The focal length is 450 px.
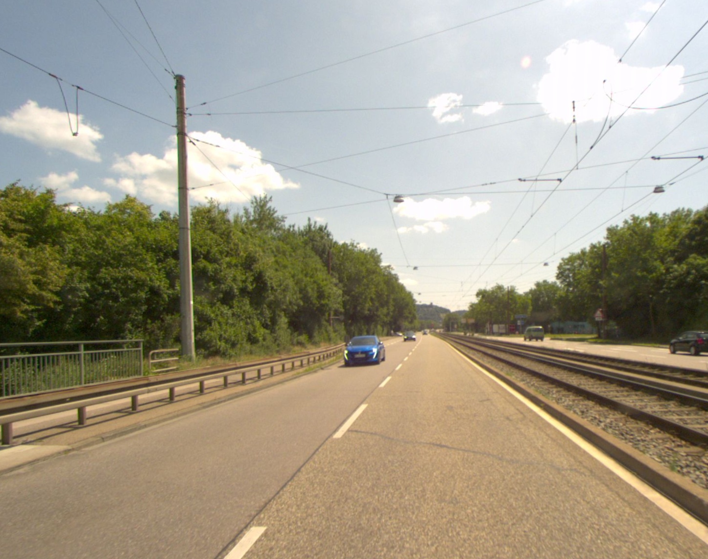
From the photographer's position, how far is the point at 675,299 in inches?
1545

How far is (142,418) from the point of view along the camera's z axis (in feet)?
30.7

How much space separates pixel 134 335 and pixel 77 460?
41.4 feet

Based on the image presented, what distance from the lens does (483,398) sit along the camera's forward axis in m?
10.6

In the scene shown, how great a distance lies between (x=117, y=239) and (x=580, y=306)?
6032 centimetres

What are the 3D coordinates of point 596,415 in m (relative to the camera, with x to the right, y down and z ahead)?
(4.58, 2.54, 7.56)

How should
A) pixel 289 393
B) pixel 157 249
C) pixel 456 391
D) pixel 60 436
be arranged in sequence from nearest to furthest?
pixel 60 436 → pixel 456 391 → pixel 289 393 → pixel 157 249

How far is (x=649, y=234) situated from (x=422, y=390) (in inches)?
1778

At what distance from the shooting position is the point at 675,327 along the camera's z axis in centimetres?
4116

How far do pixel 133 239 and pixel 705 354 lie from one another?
28508 mm

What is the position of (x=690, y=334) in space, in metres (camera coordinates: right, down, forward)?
(30.88, 4.78, 36.25)

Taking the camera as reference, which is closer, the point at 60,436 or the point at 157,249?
the point at 60,436

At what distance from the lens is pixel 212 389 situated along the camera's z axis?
13656mm

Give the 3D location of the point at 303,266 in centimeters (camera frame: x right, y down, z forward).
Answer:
(-442, -107, 4417)

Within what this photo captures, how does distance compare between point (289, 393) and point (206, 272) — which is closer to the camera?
point (289, 393)

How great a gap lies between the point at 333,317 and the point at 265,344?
28761 mm

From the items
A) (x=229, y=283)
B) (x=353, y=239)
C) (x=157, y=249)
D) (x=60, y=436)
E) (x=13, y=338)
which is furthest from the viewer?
(x=353, y=239)

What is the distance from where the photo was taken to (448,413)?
8904 millimetres

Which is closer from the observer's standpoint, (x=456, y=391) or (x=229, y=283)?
(x=456, y=391)

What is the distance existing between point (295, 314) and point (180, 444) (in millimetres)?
32533

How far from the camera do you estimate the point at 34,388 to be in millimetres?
14310

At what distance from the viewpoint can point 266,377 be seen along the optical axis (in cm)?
1736

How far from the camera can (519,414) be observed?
8.38 metres
